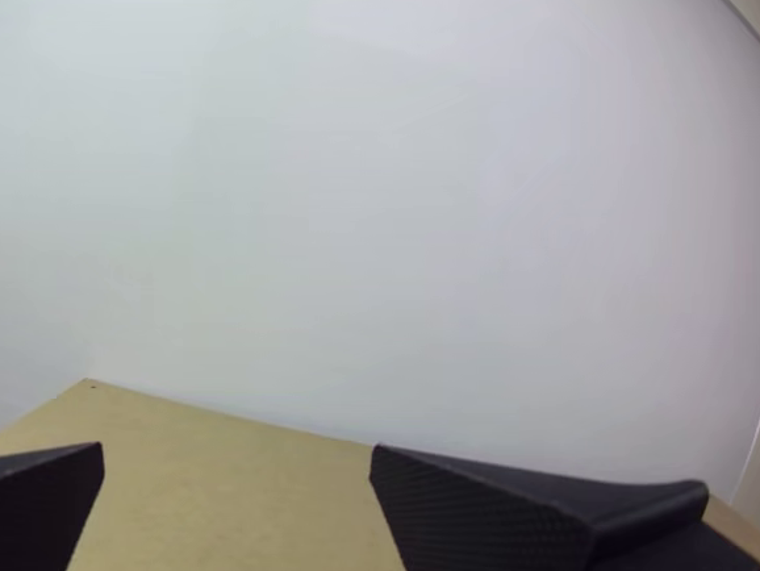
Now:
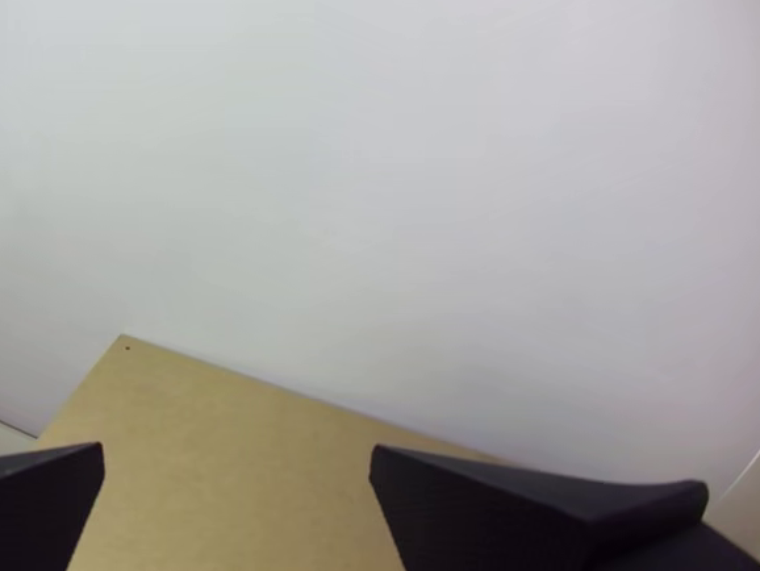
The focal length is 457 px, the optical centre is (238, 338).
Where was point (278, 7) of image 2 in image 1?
[242, 43]
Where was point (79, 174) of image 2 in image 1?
[53, 199]
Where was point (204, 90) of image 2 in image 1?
[178, 113]
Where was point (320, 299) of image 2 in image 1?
[296, 310]
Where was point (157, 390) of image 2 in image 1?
[123, 415]
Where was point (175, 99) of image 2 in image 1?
[152, 123]
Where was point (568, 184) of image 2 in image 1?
[509, 168]
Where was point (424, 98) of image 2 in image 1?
[370, 106]
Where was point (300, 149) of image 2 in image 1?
[266, 159]
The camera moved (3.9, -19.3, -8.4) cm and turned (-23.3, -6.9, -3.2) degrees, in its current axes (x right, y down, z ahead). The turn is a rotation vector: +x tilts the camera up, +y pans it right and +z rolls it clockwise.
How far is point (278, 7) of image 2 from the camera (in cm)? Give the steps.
Match in image 1: (242, 43)
Lens distortion: too large to triangulate
Estimated depth: about 38.6 cm
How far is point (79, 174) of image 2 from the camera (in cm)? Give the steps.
Match in image 1: (53, 199)
Lens distortion: too large to triangulate
Estimated depth: about 54.2 cm
